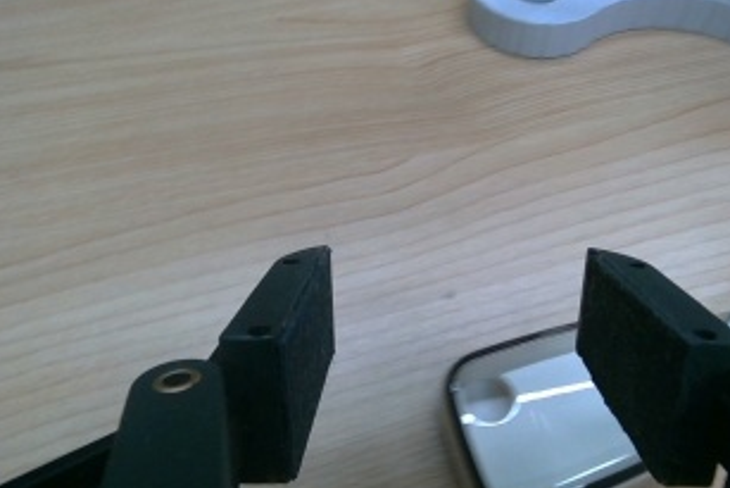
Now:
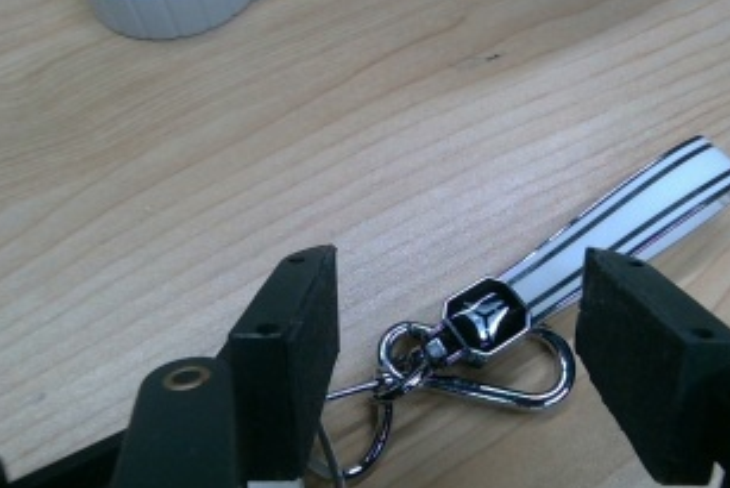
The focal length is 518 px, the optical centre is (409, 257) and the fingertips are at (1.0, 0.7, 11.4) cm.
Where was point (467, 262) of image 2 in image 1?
out of view
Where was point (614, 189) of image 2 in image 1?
out of view
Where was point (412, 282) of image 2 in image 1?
out of view
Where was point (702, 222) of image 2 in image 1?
out of view
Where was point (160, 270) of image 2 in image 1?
[535, 226]
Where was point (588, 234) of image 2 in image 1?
out of view
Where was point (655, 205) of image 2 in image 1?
out of view
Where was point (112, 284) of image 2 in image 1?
[499, 228]
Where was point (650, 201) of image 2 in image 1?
out of view
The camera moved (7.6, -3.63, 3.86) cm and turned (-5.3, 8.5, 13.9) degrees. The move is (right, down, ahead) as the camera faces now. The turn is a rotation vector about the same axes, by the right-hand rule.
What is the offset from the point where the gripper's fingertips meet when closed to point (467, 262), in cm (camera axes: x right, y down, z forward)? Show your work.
Match in image 1: out of view, so can't triangulate
Depth by eye ≈ 13.7 cm
Right of the camera = (x - centre x) · depth / focal length = (467 - 409) · 13.7 / 518 = 1.5 cm
Down from the camera = (y - centre y) · depth / focal length = (262 - 257) · 13.7 / 518 = 0.1 cm
From the fingertips = (right, down, depth) - fingertips = (1.5, 0.1, 13.7) - (1.0, 0.7, 11.4) = (0.5, -0.6, 2.3) cm
Between the fingers? no
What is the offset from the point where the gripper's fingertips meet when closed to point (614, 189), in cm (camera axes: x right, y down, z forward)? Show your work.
Match in image 1: out of view, so can't triangulate
Depth by eye ≈ 13.8 cm
Right of the camera = (x - centre x) · depth / focal length = (614 - 409) · 13.8 / 518 = 5.5 cm
Down from the camera = (y - centre y) · depth / focal length = (189 - 257) · 13.8 / 518 = -1.8 cm
From the fingertips = (right, down, depth) - fingertips = (5.5, -1.8, 13.8) - (1.0, 0.7, 11.4) = (4.5, -2.5, 2.4) cm
Between the fingers? no
